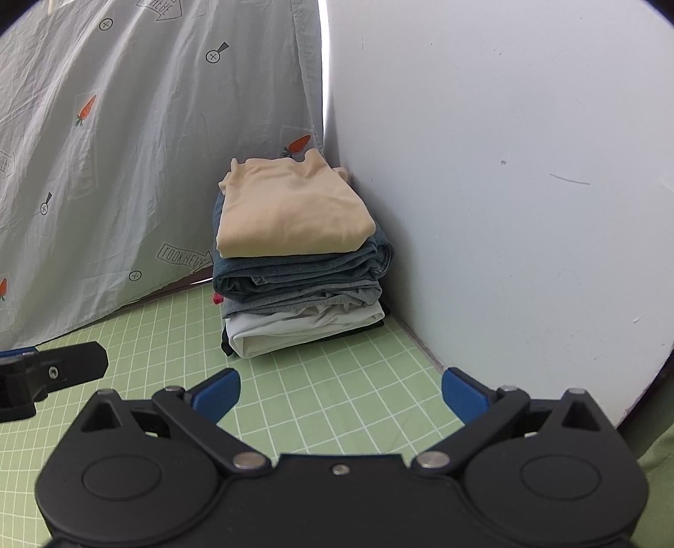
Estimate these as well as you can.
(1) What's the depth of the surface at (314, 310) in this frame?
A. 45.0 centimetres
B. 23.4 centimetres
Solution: A
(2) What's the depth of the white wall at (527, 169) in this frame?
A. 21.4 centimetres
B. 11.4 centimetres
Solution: A
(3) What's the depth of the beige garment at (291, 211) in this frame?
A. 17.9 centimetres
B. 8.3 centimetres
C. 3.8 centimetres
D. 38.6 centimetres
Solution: D
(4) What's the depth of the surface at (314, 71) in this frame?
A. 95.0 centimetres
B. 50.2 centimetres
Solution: B
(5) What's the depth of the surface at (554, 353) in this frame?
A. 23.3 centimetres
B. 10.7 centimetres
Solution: A
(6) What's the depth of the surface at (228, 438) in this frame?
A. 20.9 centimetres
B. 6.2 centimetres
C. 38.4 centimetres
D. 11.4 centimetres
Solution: B
